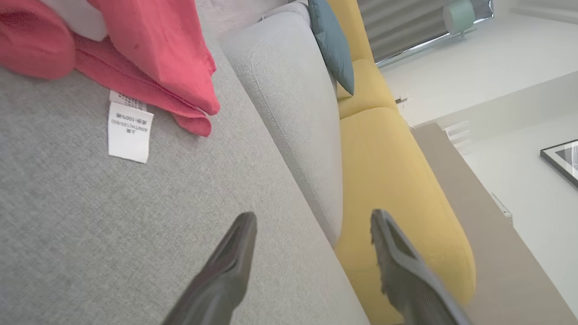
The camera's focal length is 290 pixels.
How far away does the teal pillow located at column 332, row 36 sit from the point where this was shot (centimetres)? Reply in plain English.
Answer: The depth is 165.7cm.
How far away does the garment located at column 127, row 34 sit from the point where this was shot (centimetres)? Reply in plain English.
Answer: The depth is 15.9cm.
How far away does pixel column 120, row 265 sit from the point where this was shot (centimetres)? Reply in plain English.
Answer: The depth is 15.7cm.
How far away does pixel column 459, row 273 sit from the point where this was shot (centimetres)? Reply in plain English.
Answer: The depth is 71.7cm.
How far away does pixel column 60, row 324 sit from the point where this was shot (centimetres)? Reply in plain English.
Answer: The depth is 12.5cm.
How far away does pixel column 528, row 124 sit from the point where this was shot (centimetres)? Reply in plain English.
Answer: The depth is 182.5cm.
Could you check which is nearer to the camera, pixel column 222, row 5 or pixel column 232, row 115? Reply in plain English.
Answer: Pixel column 232, row 115 is closer to the camera.
